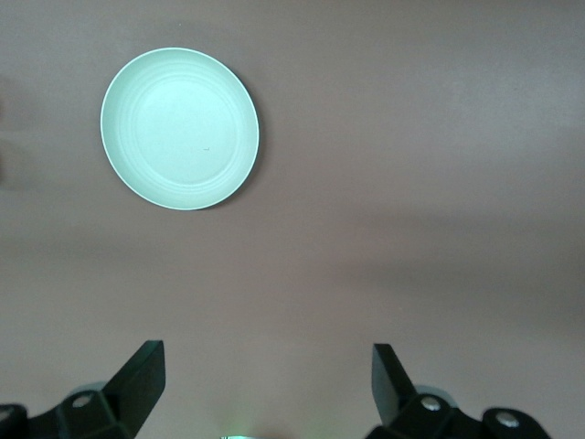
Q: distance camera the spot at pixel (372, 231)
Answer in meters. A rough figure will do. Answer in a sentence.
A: The estimated depth of the spot at pixel (372, 231) from the camera is 0.57 metres.
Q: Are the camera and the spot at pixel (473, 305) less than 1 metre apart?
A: yes
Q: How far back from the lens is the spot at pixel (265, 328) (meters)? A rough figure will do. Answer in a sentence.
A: The camera's distance to the spot at pixel (265, 328) comes out to 0.61 metres.
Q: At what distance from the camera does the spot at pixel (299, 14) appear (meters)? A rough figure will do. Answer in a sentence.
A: The camera sees the spot at pixel (299, 14) at a depth of 0.49 metres.
